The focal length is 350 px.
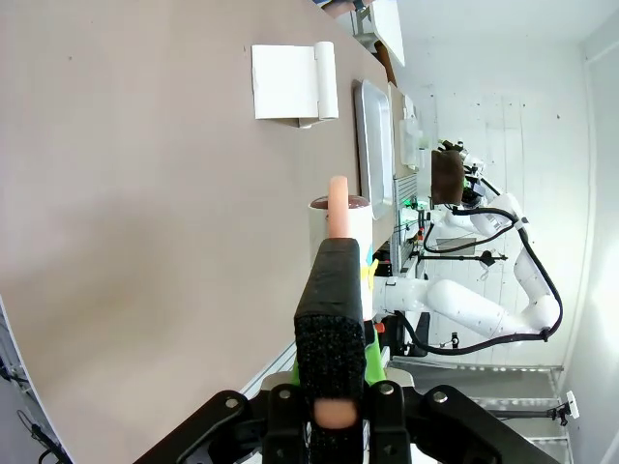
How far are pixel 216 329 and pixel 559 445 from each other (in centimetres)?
481.1

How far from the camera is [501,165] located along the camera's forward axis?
356.9 centimetres

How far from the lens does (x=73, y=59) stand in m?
0.201

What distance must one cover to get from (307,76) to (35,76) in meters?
0.344

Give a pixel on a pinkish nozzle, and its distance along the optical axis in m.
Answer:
(340, 217), 0.202 m

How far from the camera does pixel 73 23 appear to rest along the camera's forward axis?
0.192m

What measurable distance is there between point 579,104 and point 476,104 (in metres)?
1.274

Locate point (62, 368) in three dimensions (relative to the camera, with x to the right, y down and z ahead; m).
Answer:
(-0.186, 0.099, 0.205)

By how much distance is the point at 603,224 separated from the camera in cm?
274.8

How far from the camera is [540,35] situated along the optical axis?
2753 mm

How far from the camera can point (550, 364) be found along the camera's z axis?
3.664 m

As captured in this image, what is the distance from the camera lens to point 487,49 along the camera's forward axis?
329.8 cm

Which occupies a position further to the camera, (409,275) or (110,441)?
(409,275)

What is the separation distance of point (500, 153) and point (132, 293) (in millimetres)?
4149

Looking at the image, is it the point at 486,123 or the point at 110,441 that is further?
the point at 486,123

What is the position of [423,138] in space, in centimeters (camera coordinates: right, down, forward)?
(93.2, -81.1, 271.2)

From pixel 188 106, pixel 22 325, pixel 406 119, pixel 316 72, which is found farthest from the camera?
pixel 406 119

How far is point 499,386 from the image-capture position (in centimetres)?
386.0
